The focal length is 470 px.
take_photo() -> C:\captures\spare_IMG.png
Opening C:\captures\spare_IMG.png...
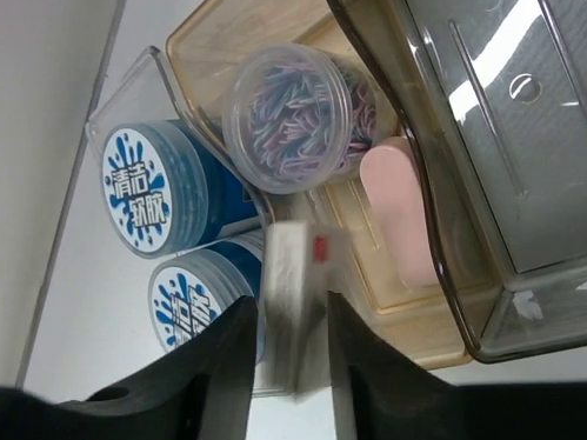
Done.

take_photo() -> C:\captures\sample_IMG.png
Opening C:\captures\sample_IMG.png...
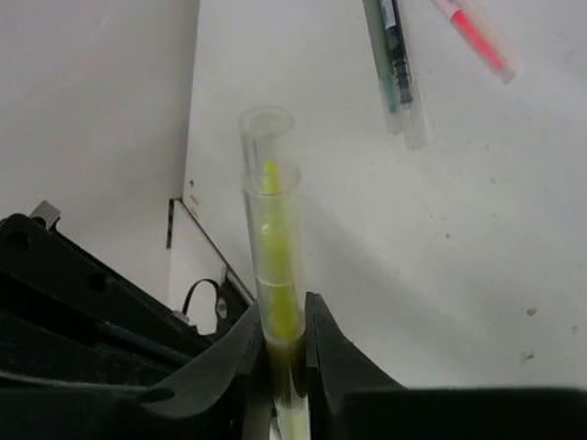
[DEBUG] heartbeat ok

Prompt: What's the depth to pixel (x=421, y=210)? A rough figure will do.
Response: 316 mm

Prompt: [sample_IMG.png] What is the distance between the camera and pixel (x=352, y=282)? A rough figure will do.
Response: 389 mm

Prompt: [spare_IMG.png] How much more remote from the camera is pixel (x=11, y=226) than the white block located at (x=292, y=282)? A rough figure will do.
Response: 257 mm

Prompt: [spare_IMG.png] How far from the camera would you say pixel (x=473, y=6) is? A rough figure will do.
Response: 186 mm

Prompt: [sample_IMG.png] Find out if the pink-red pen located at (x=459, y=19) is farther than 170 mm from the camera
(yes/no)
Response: yes

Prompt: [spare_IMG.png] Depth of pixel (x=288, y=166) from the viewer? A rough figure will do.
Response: 194 mm

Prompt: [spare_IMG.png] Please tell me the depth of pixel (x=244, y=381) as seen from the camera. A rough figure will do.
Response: 114 mm

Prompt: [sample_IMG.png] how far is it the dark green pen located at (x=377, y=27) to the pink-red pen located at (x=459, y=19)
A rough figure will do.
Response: 66 mm

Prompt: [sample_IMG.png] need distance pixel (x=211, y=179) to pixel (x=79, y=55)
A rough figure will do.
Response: 218 mm

